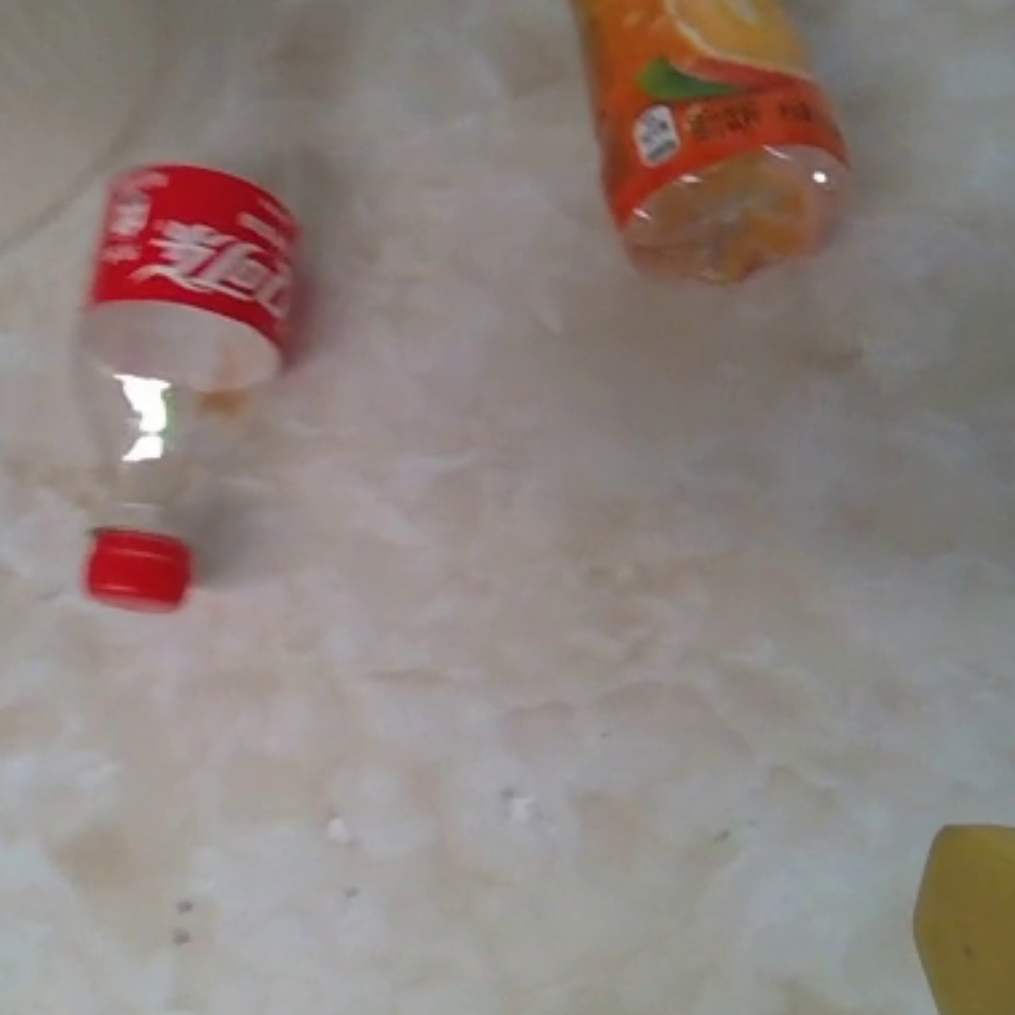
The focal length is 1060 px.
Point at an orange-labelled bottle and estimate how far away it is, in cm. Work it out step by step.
Position in the image: (692, 54)
Edges: (591, 80), (784, 16)
Apparent size = √((784 - 591)² + (80 - 16)²) = 203 px
True size ≈ 5.2 cm
Depth = focal length × true size / apparent size = 1060 × 5.2 / 203 = 27.2 cm
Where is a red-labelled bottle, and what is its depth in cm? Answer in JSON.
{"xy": [186, 298], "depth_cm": 29.7}
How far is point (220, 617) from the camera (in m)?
0.326
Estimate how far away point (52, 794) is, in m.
0.324
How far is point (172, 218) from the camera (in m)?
0.303
